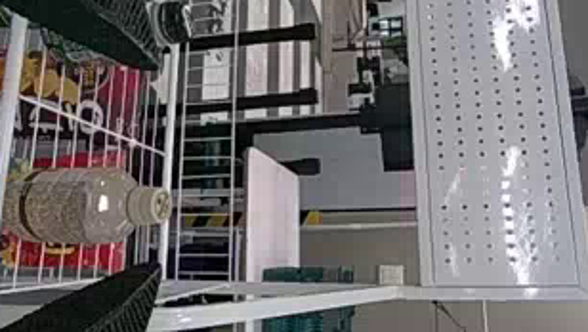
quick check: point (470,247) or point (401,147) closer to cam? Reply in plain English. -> Point (470,247) sits closer.
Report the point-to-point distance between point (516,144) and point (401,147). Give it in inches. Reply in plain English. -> 40.4 in or so.
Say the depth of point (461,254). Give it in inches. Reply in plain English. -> Approximately 17.9 in.
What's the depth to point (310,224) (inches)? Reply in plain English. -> It's about 86.7 in away.
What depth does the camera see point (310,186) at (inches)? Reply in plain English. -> I'd estimate 88.6 in.
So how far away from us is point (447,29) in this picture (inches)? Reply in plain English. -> About 20.8 in from the camera.
